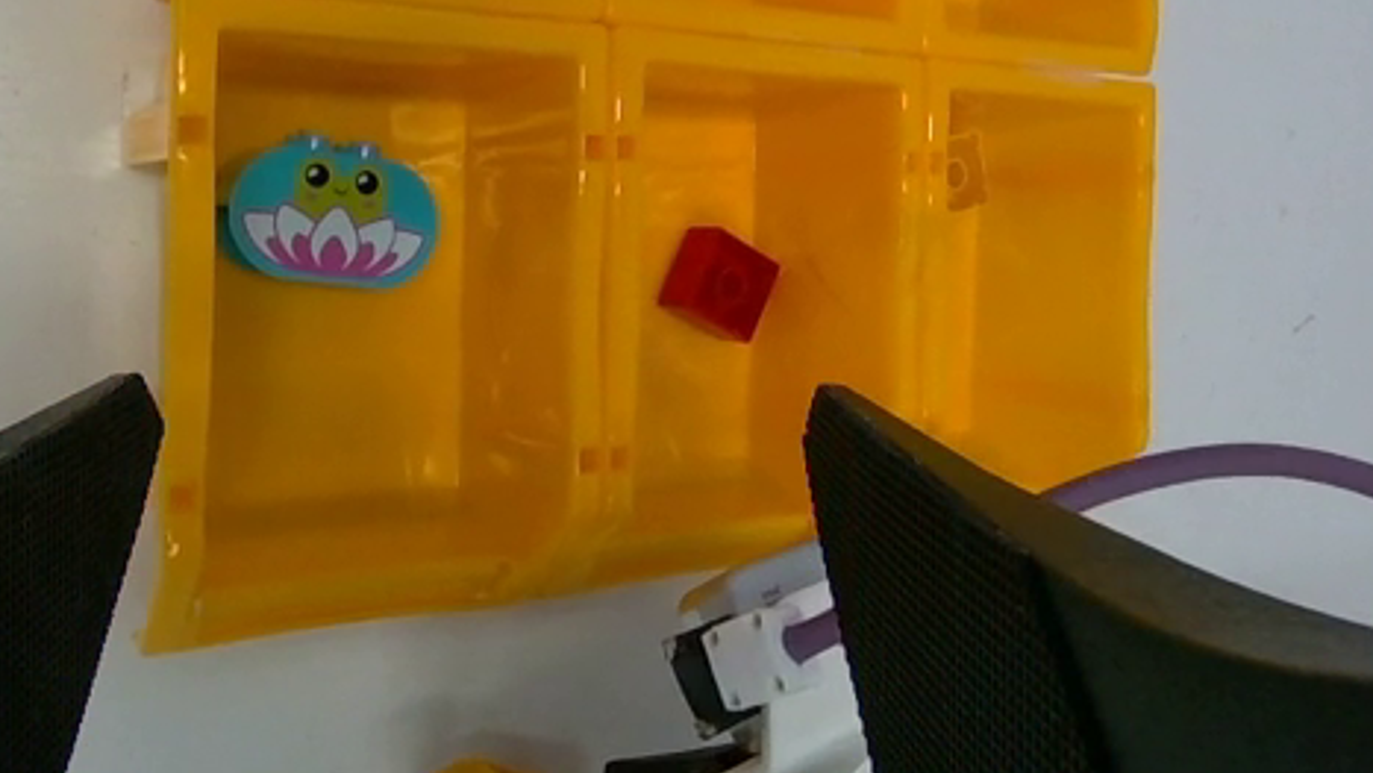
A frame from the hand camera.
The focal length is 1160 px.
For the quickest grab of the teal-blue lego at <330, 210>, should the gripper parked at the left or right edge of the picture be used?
left
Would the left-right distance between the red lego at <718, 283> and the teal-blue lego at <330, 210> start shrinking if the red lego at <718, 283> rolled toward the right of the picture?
no
